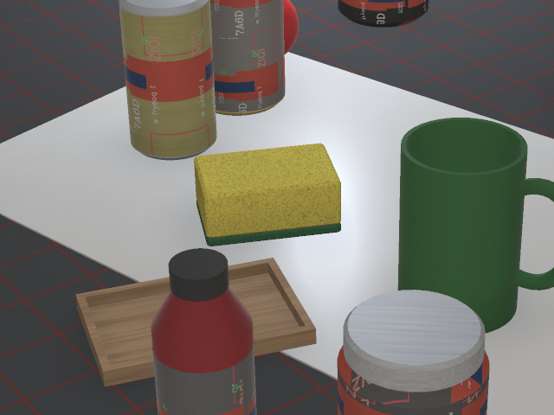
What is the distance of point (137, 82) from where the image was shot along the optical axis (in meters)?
1.056

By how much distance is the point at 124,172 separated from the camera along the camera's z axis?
1068mm

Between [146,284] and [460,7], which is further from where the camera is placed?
[460,7]

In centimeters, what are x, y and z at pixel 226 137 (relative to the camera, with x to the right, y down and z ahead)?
(-3.9, -5.4, 111.4)

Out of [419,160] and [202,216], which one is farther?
[202,216]

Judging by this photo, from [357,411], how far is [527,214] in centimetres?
38.3

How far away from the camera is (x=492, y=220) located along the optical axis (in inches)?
32.98

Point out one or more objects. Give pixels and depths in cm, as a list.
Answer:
- sponge (267, 194): 96.0 cm
- can (169, 76): 104.5 cm

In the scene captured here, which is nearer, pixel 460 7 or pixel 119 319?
pixel 119 319

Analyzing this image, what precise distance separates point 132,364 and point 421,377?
25.5cm

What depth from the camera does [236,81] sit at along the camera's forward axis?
3.697 feet

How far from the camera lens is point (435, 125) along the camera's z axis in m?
0.880

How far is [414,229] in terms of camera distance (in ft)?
2.805

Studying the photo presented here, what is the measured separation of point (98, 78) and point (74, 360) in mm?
408

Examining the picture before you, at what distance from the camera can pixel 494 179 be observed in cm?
82.4

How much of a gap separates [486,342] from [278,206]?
0.179 metres

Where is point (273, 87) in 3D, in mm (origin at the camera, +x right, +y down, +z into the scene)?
(-3, -95, 1143)

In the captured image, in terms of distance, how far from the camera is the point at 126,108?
3.816 ft
